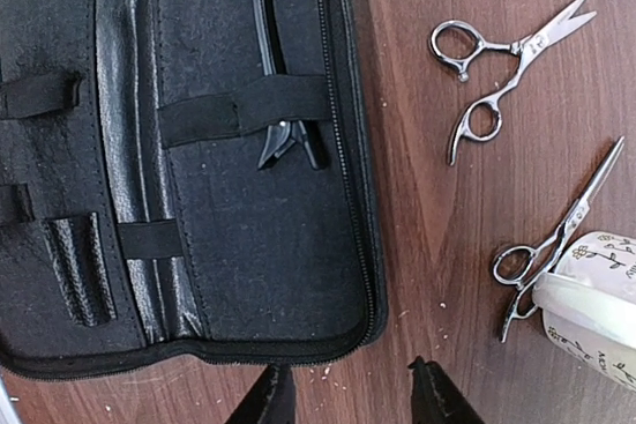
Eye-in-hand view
- How far must I translate sideways so my jaws align with the black case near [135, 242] in mm?
- Left 100 millimetres.
- Where's the mug relative to the claw, left or right?
- Right.
- The mug is how far from the camera in mm?
- 165 millimetres.
